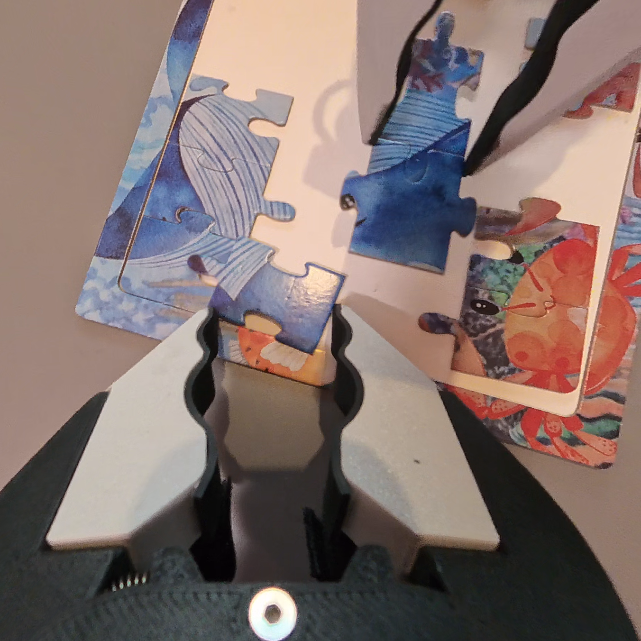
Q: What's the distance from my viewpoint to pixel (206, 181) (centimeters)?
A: 16.4 cm.
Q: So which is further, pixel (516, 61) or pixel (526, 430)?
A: Pixel (516, 61).
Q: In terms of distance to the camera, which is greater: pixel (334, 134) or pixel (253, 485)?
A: Pixel (334, 134).
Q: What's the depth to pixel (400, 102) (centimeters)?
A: 16.6 cm.
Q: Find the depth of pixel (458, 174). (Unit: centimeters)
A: 16.0 cm.
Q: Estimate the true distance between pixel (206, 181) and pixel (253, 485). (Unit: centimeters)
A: 12.7 cm.
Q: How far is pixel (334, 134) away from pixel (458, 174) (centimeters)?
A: 5.4 cm.
